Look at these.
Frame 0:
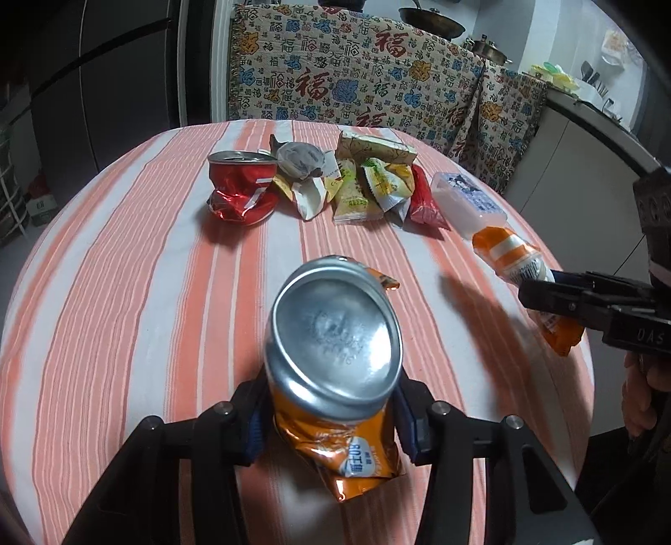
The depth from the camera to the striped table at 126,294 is 131mm.
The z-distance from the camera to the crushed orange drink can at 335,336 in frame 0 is 86mm.
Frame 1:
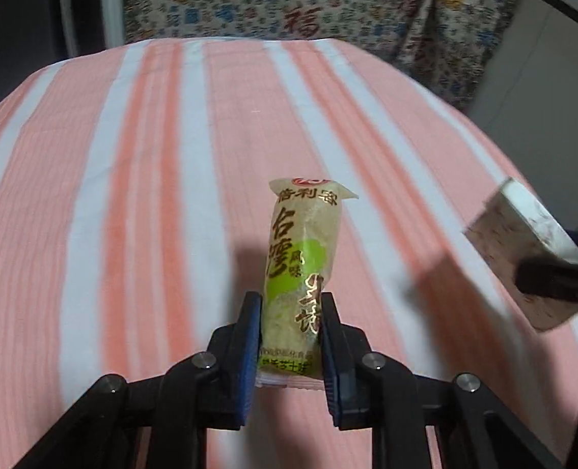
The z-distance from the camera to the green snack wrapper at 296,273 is 115mm.
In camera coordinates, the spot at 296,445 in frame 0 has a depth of 80mm.
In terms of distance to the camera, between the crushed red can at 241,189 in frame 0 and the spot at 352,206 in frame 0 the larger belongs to the spot at 352,206 in frame 0.
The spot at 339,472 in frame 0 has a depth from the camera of 75mm.
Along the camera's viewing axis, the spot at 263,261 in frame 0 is 167mm out.
